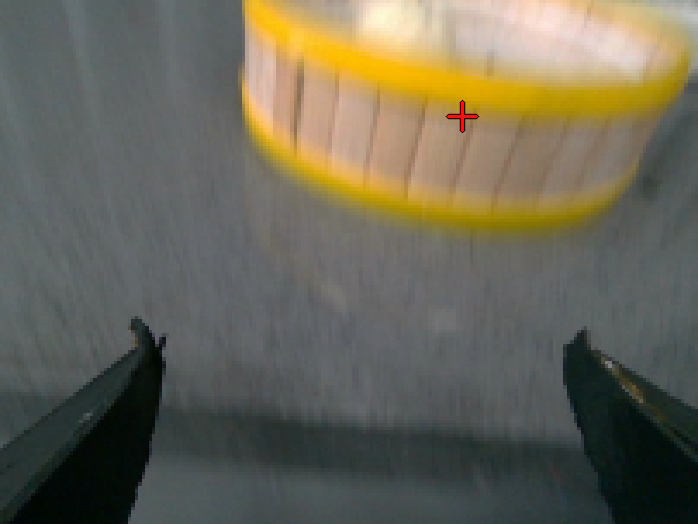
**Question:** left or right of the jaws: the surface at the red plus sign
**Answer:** right

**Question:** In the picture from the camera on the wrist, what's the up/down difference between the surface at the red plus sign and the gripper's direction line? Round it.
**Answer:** 0.03 m up

